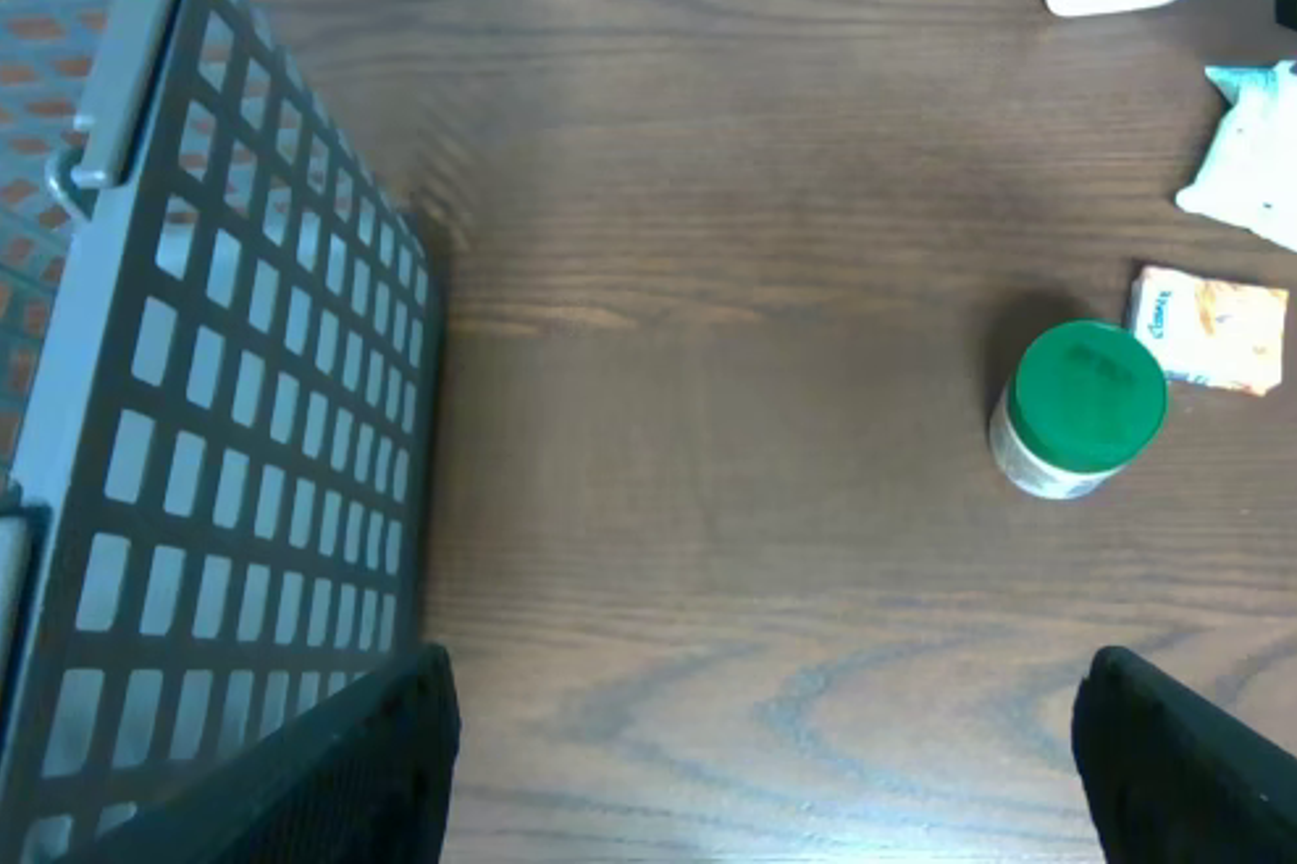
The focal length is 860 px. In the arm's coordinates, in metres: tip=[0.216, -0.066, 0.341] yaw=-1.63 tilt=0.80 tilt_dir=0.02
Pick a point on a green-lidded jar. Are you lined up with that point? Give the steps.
Green-lidded jar: pixel (1083, 405)
Spot straight below the gripper: (813, 698)
Error right in the image ≈ 0.120 m
Error up in the image ≈ 0.119 m
Image right, in the arm's axes = (cos(yaw), sin(yaw)) = (cos(-1.63), sin(-1.63)) = (-0.059, -0.998)
Image up, in the arm's axes = (-sin(yaw), cos(yaw)) = (0.998, -0.059)
Move = error right · image right + error up · image up = 0.120 · (-0.059, -0.998) + 0.119 · (0.998, -0.059) = (0.112, -0.127) m
New position = tip + move = (0.216, -0.066) + (0.112, -0.127) = (0.328, -0.193) m
Distance to move = √(0.112² + (-0.127)²) = 0.169 m
Lined up (within 0.02 m)? 0.169 ≥ 0.02, so no
